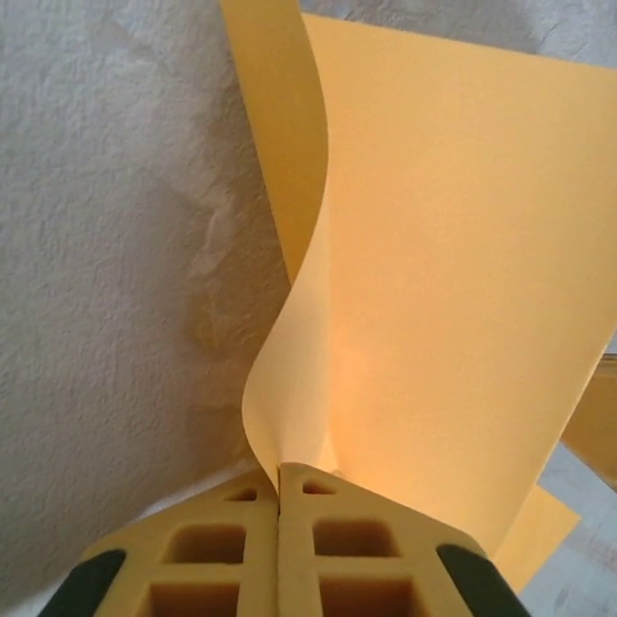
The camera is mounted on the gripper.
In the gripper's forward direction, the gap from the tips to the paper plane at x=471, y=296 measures 4 centimetres.
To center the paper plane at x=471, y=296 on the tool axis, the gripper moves 5 centimetres right and 2 centimetres up.
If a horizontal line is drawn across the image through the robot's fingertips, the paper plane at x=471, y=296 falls above it.
